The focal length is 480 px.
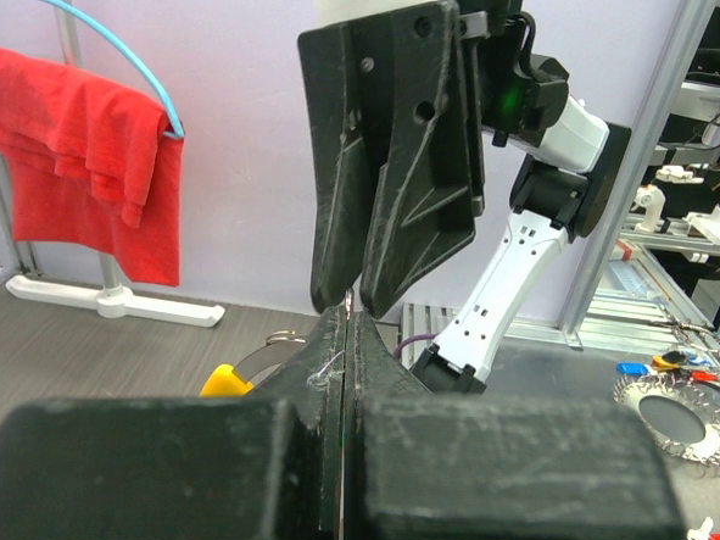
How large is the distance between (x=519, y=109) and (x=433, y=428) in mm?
308

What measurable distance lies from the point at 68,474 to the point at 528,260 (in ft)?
1.757

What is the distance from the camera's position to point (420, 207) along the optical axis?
0.610 ft

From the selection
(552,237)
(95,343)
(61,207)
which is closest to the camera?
(552,237)

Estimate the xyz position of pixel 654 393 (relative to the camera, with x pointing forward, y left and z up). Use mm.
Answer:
(736, -452, -188)

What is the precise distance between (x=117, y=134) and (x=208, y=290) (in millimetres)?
400

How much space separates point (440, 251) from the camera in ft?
0.682

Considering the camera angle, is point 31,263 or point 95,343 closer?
point 95,343

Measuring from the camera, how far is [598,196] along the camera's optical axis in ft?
1.671

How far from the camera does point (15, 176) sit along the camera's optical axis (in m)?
0.650

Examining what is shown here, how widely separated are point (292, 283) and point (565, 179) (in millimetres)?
505

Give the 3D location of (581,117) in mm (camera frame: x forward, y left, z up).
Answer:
(433, -201, 138)

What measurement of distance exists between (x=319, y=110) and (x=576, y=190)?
402 millimetres

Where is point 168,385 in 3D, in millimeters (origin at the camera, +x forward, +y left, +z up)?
(658, 266, -161)

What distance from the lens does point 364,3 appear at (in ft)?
0.626

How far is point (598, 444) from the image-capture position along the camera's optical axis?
0.034 m

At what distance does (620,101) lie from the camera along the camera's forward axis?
2.213ft

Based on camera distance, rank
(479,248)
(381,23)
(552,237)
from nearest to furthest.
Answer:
(381,23)
(552,237)
(479,248)

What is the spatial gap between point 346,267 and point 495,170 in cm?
60.9

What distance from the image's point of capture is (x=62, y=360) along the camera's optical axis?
0.676 metres

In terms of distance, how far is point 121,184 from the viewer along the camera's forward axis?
56.7 centimetres

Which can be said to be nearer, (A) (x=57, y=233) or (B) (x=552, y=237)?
(B) (x=552, y=237)
